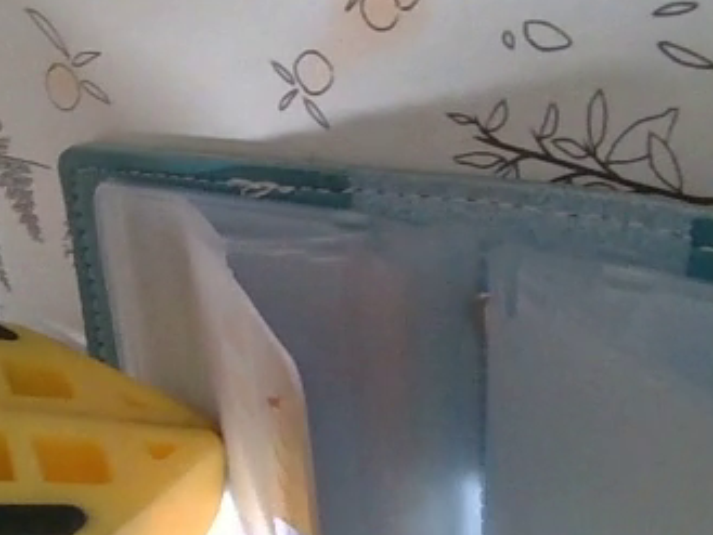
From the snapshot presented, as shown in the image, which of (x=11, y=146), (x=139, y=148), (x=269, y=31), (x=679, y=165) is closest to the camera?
(x=679, y=165)

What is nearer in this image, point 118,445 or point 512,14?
point 512,14

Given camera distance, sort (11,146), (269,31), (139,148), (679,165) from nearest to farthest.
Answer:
(679,165)
(269,31)
(139,148)
(11,146)

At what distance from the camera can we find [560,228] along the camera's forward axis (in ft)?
0.302

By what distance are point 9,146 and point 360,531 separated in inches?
3.66

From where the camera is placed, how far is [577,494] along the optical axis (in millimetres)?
98

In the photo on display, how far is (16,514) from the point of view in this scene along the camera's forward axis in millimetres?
92

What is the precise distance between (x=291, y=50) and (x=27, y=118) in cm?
6.1

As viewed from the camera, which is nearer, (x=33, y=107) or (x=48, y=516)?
(x=48, y=516)

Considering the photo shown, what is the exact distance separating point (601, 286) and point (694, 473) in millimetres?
21

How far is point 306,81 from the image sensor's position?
10.9 centimetres

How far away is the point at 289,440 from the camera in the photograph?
0.113 metres

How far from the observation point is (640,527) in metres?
0.094

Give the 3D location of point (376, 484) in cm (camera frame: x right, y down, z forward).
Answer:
(0.3, 3.0, 11.7)

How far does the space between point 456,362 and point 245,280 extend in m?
0.033

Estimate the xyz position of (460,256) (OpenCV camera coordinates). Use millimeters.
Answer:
(12, -1, 100)

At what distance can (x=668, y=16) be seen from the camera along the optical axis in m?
0.082

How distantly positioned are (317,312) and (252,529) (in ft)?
0.128

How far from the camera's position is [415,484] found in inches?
4.50

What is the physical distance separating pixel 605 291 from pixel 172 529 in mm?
66

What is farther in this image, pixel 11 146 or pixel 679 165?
pixel 11 146

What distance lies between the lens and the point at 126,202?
0.130 m

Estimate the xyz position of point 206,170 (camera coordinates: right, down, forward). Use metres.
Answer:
(-0.022, -0.014, 0.121)
